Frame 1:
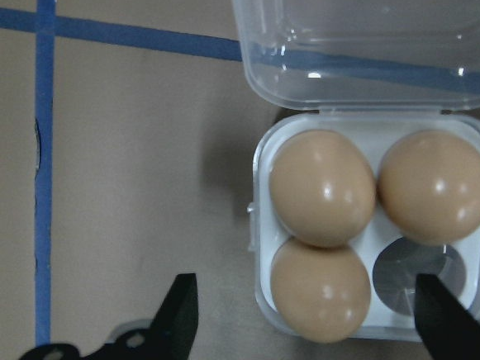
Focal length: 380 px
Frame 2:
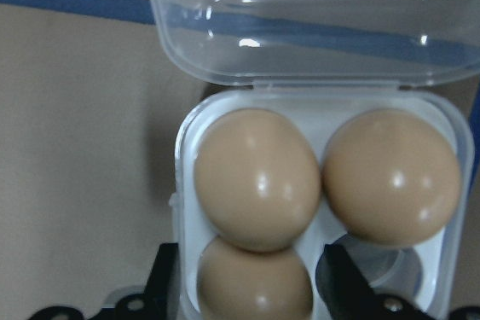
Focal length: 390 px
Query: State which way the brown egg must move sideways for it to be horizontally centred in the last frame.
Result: Left.
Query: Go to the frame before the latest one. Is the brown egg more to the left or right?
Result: Right.
